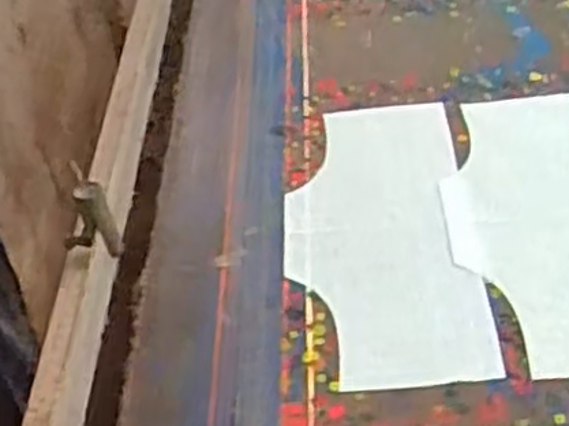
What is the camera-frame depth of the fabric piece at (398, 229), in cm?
67.7
